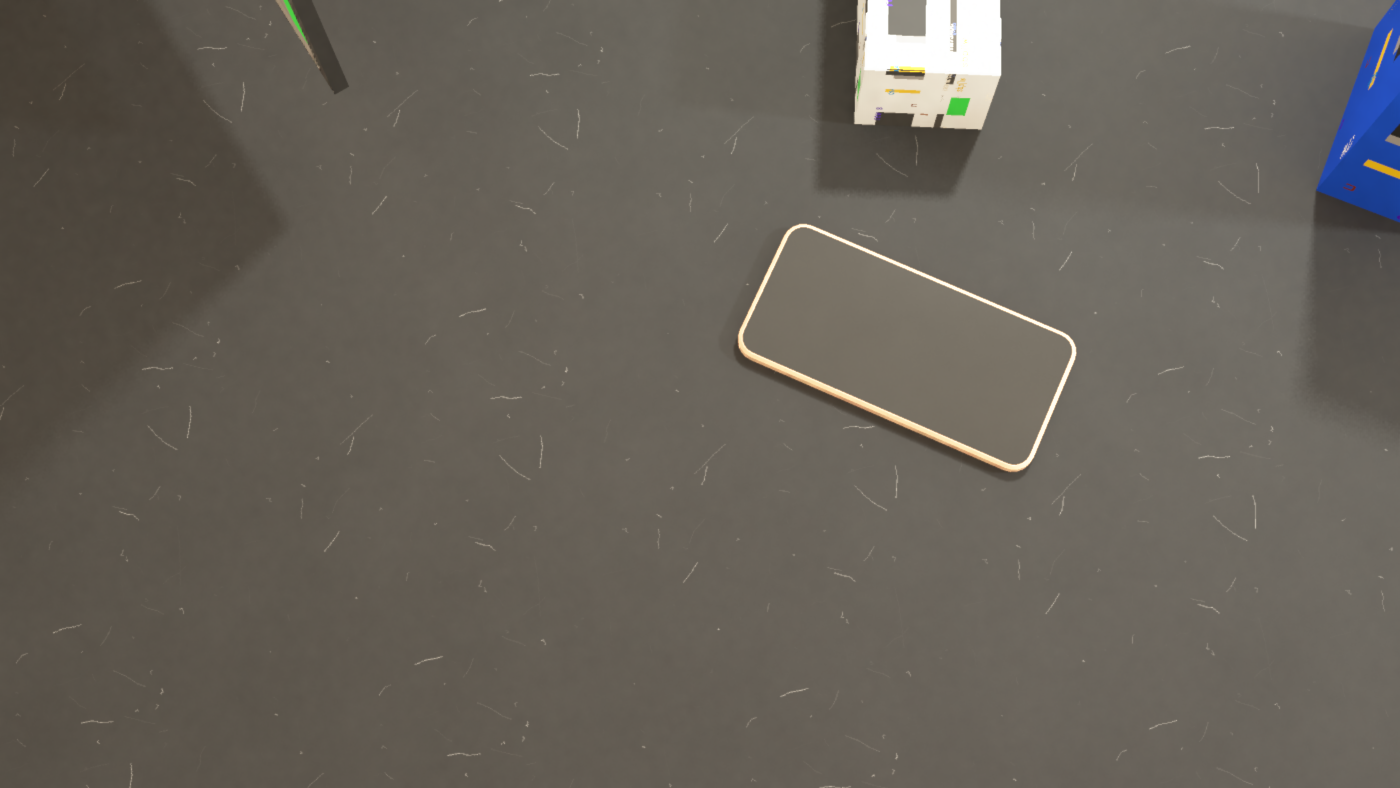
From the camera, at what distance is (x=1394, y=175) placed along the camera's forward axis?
92.7cm

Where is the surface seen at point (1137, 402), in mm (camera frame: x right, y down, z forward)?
(220, 4, 944)

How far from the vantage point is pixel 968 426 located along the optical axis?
3.060 ft

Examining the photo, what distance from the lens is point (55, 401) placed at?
37.25 inches

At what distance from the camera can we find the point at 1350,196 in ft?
3.16

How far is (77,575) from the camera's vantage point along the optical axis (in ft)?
3.03

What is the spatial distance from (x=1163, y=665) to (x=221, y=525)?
0.47 metres

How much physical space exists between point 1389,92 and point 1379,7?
14.3 cm

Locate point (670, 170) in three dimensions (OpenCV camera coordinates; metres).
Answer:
(-0.015, -0.117, 0.978)

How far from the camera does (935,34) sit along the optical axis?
92.4cm

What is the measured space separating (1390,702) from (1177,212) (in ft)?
0.87

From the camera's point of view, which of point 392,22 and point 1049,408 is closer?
point 1049,408

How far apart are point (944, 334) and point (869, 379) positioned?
0.04 metres

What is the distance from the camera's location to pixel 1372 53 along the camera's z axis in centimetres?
97.2

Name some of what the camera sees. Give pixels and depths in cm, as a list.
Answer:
- phone (907, 347): 94.4 cm

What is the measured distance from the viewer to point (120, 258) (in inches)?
38.04

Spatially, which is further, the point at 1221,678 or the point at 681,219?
the point at 681,219
